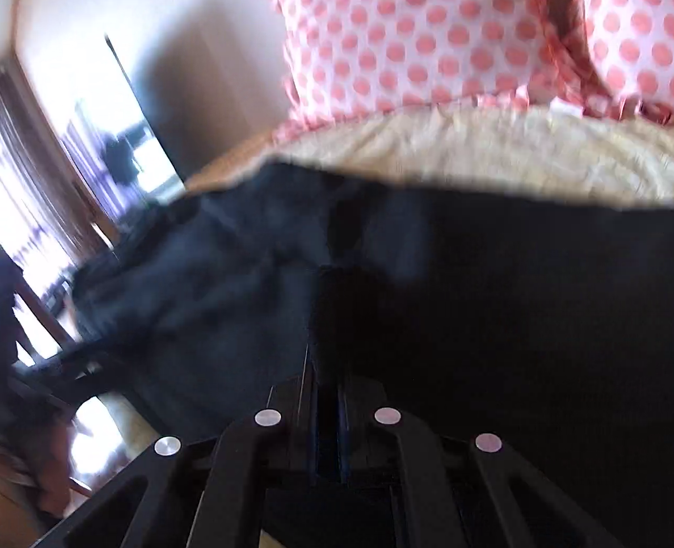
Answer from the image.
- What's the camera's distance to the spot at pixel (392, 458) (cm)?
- approximately 6.7 centimetres
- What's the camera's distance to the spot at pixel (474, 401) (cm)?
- approximately 10.8 centimetres
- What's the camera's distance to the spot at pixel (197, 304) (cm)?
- approximately 21.2 centimetres
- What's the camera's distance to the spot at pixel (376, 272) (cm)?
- approximately 16.8 centimetres
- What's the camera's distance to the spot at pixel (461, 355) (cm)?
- approximately 12.2 centimetres
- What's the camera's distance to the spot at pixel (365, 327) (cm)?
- approximately 14.4 centimetres
